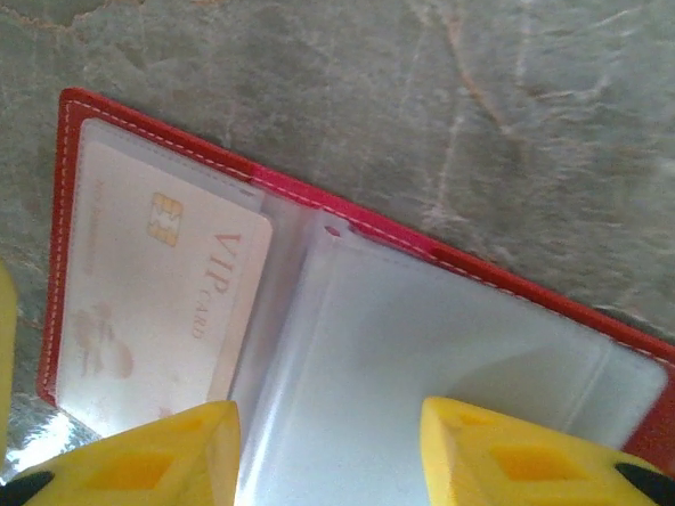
I want to know the distance between the gripper fingertips and the wallet at pixel column 213, row 277.
Options: 1.6in | 0.5in | 0.9in
1.6in

